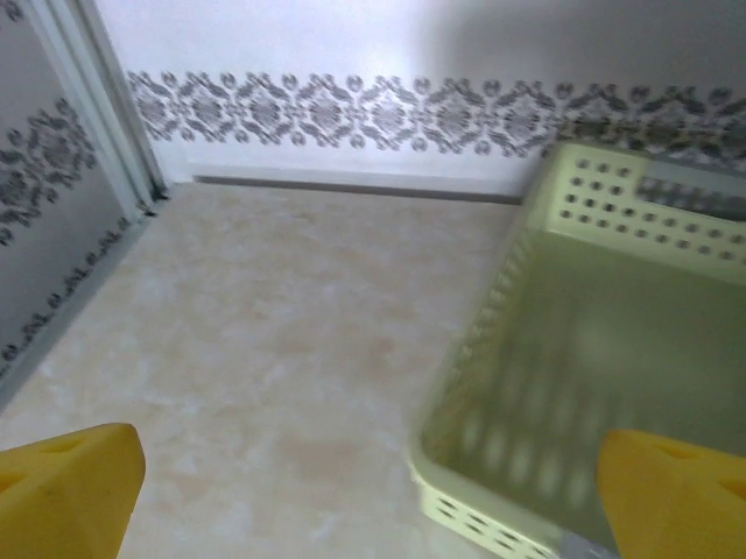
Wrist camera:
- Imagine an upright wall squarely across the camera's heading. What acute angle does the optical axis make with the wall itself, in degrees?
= 45
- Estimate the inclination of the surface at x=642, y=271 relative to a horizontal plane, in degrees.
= 1
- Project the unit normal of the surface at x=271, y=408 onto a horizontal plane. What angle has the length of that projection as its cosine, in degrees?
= 90
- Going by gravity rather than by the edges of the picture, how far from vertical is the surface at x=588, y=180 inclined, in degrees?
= 4
